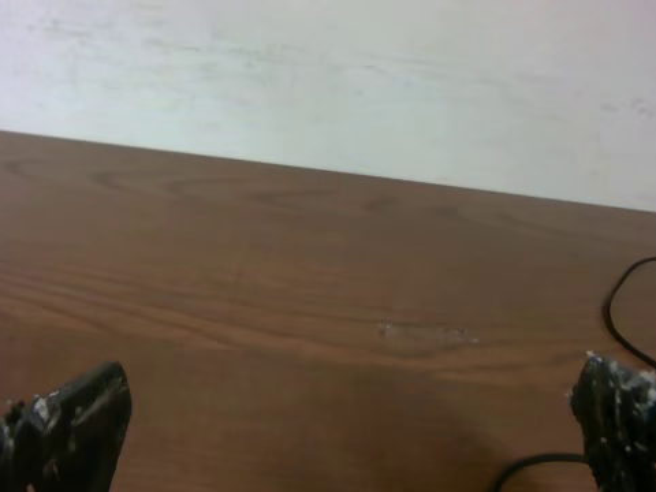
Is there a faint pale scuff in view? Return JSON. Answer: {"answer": true}
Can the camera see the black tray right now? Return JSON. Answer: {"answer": false}
